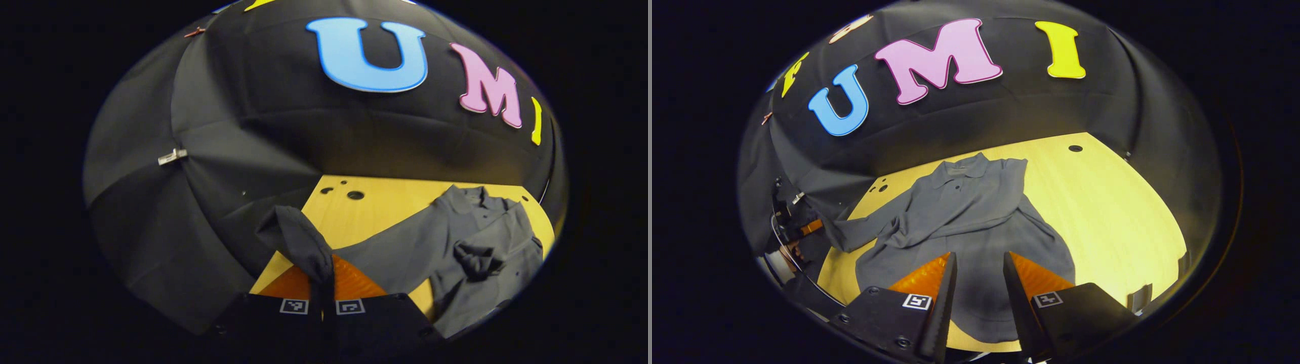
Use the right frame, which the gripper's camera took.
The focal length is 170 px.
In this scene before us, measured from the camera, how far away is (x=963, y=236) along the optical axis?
347 millimetres

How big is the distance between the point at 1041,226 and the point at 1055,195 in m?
0.12

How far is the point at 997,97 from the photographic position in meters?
0.46

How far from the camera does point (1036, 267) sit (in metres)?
0.11

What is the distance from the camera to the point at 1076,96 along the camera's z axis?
43.2cm

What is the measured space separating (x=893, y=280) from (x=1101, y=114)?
3.127ft

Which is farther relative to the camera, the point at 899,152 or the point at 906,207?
the point at 899,152

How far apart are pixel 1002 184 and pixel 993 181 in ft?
0.16

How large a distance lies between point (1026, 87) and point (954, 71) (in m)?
0.24

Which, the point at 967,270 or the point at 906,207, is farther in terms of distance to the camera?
the point at 906,207

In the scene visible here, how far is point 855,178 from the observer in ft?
2.33

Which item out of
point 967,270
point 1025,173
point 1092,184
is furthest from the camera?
point 1025,173

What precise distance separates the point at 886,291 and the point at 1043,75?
637 millimetres

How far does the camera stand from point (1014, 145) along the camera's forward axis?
24.90 inches

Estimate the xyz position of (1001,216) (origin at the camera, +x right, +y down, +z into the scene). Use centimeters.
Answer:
(5.5, 7.4, 34.6)

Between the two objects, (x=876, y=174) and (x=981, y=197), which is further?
(x=876, y=174)

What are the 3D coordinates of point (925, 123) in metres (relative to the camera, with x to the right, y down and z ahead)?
(-0.187, -0.258, 0.528)

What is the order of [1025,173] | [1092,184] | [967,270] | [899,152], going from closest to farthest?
[967,270]
[1092,184]
[1025,173]
[899,152]

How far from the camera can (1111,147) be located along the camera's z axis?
523 millimetres

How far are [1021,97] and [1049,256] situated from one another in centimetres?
52.8

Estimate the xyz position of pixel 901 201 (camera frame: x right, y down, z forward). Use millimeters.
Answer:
(-264, 60, 525)

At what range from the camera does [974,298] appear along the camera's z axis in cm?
21.6

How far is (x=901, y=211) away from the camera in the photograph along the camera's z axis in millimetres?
478
